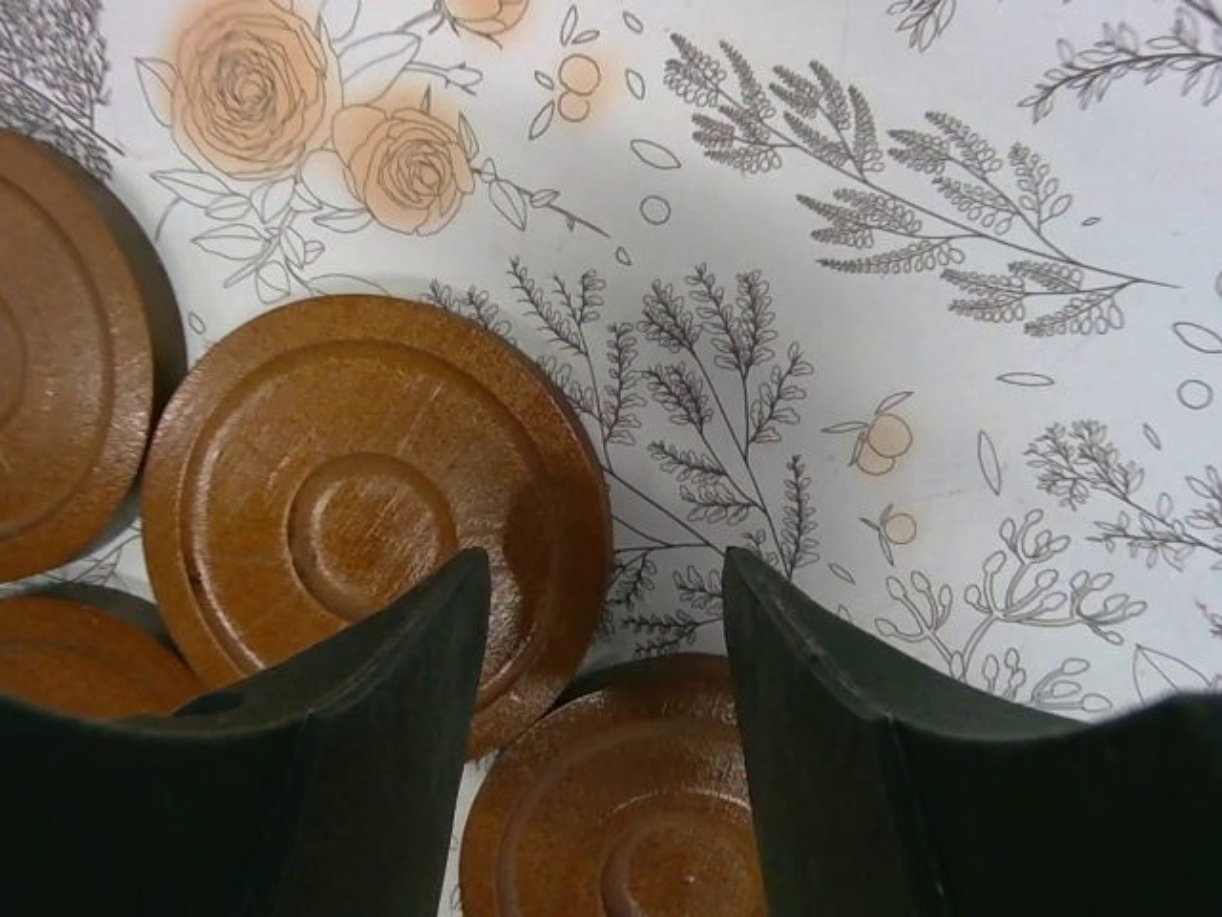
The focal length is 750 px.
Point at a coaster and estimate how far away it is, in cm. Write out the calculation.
Position in the image: (358, 438)
Edges: (151, 449), (608, 573)
Span in pixels = sqrt((608 - 151)**2 + (573 - 449)**2) = 474 px
Physical span ~ 10.8 cm
Depth = focal length * physical span / span in pixels = 750 * 10.8 / 474 = 17.1 cm
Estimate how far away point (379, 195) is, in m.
0.166
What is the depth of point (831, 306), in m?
0.157
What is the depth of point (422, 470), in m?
0.166
